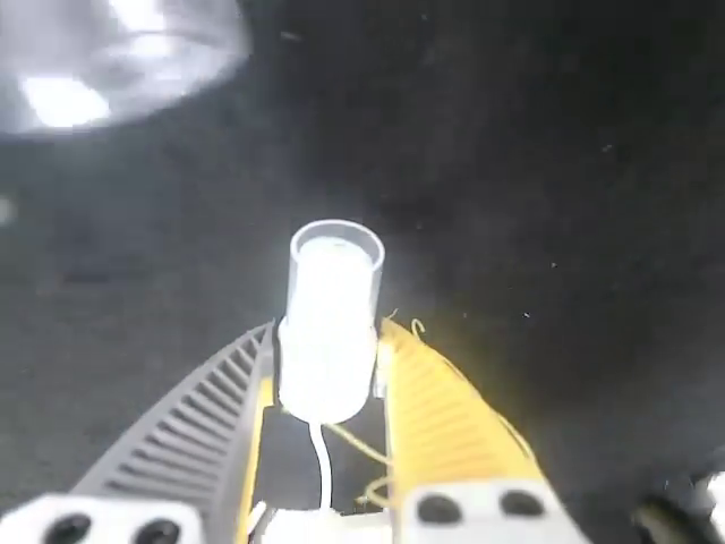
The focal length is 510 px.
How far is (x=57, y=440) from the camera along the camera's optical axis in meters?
0.196

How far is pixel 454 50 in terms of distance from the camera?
0.109 meters

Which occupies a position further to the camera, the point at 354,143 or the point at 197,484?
the point at 354,143

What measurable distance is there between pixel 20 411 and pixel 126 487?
0.135m

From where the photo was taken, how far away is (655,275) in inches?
6.17

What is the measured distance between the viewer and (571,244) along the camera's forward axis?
147mm

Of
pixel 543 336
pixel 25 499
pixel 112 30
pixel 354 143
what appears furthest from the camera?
pixel 25 499

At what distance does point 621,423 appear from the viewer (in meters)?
0.210

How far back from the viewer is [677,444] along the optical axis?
221 millimetres

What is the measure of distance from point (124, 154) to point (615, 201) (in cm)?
12.5

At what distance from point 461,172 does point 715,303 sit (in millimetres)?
103

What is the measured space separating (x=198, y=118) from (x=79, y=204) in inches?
1.56

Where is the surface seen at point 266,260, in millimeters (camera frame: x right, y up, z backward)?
(-23, 1, -144)

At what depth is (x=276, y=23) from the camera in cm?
10.3

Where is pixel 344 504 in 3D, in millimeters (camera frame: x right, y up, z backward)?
(-2, -112, -242)

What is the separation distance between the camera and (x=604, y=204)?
138 mm

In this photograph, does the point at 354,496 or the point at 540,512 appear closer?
the point at 540,512

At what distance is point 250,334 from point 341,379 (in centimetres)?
2.4

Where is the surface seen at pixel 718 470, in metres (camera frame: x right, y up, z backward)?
(0.173, -0.096, -0.239)

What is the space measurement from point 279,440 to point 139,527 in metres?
0.140

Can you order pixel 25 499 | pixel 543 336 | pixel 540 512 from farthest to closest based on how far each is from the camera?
pixel 25 499
pixel 543 336
pixel 540 512

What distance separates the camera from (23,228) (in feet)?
0.431
